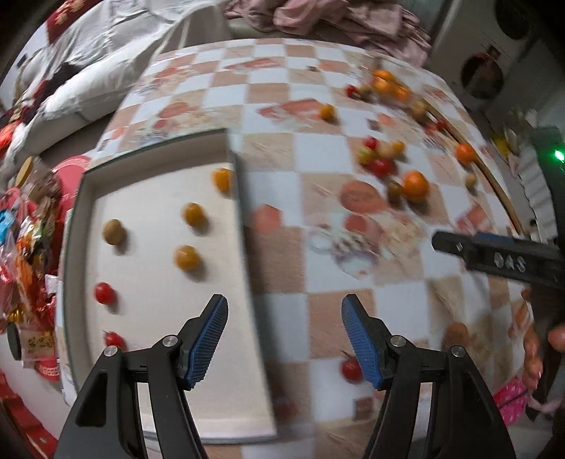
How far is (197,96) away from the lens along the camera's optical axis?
0.897 ft

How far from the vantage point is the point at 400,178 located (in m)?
0.239

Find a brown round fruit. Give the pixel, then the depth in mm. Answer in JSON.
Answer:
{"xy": [114, 232], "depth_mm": 174}

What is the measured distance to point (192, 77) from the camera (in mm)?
296

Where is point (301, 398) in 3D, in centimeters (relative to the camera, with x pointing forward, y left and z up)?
(15.9, -1.5, -14.1)

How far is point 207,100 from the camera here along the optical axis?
269mm

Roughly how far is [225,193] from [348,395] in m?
0.235

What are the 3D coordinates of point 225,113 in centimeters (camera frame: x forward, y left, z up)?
(25.9, 8.3, 17.8)

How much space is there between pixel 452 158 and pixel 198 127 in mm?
396

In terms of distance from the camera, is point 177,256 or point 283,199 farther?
point 283,199

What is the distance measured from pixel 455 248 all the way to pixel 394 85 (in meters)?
0.311

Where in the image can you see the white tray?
[244, 226]

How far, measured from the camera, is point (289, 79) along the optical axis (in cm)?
29.5

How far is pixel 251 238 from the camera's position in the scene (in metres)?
0.205

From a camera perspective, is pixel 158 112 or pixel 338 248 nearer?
pixel 338 248

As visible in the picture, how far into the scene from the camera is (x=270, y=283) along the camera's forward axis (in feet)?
0.632

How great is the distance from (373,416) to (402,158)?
31.2 cm

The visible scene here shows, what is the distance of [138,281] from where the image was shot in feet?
0.584

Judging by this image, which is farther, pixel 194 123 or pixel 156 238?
pixel 194 123
